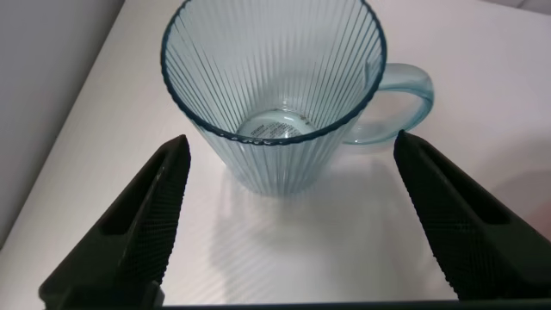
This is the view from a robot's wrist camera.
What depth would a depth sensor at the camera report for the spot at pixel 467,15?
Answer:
The spot at pixel 467,15 sits about 0.257m away.
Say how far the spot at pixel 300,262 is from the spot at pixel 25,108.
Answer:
0.217m
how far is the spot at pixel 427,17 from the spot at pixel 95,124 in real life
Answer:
Roughly 0.308m.
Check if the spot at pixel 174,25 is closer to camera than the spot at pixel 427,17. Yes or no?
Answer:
Yes
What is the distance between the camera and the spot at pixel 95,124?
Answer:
Close to 0.223m.
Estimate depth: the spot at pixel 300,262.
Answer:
Somewhere near 0.180m.
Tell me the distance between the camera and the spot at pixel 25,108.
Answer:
Estimated at 0.193m.
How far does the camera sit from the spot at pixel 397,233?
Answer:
Around 0.185m.
